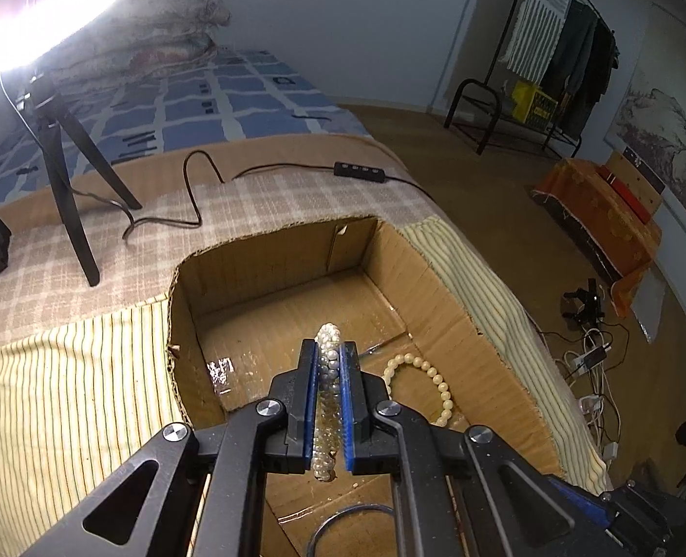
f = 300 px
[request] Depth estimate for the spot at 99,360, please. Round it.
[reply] 17 cm
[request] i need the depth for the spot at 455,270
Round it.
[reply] 30 cm
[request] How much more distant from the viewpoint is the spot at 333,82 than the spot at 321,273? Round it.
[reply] 113 cm
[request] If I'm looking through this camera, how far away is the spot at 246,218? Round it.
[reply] 30 cm
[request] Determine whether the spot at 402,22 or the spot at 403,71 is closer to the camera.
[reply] the spot at 402,22
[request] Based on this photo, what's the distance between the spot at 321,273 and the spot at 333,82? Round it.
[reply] 155 cm
